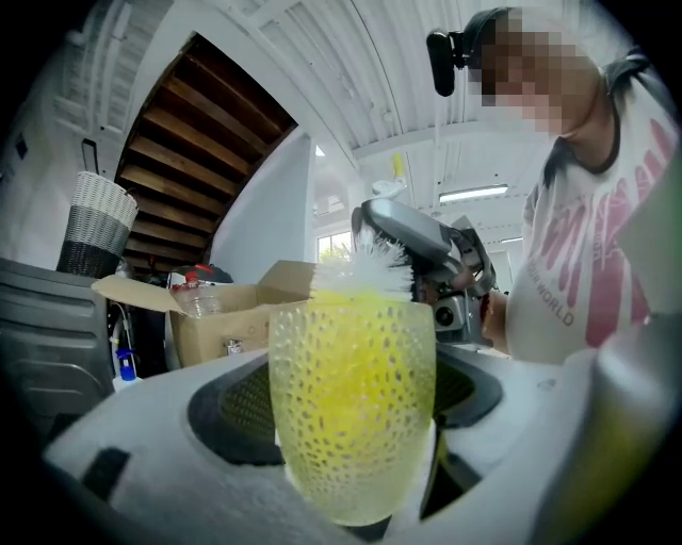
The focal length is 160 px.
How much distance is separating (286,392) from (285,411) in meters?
0.01

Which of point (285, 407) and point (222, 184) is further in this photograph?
point (222, 184)

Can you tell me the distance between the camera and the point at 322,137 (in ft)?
4.40

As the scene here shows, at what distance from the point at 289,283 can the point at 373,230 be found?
897 mm

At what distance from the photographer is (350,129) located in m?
1.48

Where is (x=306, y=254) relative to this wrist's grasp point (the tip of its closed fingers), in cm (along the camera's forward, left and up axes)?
(101.7, 28.8, 14.7)

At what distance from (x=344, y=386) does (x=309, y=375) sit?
17mm

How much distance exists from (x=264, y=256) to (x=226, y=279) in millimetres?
390

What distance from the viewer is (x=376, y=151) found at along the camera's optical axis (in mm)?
1648

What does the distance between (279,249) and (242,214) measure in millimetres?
823

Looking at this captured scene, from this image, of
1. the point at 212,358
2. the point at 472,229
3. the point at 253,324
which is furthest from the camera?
the point at 253,324

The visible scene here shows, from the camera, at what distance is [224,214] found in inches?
59.42

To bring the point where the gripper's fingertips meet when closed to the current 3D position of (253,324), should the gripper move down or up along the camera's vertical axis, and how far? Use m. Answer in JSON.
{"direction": "down", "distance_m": 0.128}

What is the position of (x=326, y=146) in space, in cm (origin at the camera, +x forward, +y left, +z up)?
(145.0, 20.0, 128.3)

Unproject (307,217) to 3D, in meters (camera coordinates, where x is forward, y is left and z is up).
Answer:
(1.182, 0.291, 0.386)

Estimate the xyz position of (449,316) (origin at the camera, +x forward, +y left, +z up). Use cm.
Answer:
(13.5, -9.9, -4.7)

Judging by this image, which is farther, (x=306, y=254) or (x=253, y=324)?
(x=306, y=254)

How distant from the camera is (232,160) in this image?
3.974 feet

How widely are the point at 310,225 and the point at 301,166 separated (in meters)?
0.62

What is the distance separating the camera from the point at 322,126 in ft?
3.98

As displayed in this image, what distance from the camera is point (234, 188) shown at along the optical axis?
1.45 m

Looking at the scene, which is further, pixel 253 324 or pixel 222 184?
pixel 222 184

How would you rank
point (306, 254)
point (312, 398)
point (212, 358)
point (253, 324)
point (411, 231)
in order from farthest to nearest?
point (306, 254) > point (253, 324) > point (212, 358) > point (411, 231) > point (312, 398)

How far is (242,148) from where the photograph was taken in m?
1.20

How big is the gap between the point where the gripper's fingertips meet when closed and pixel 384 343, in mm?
45

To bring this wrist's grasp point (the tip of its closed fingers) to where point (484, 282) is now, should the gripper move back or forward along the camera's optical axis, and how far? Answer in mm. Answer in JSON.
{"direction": "forward", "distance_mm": 26}

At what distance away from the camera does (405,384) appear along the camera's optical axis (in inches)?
2.62
